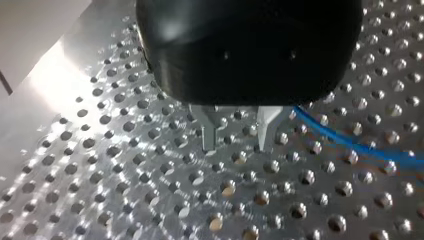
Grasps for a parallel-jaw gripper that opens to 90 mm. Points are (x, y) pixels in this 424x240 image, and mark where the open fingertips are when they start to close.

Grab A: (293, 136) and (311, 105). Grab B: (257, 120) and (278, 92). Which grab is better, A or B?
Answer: A

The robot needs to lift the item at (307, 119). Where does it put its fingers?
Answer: [[321, 152], [342, 117]]

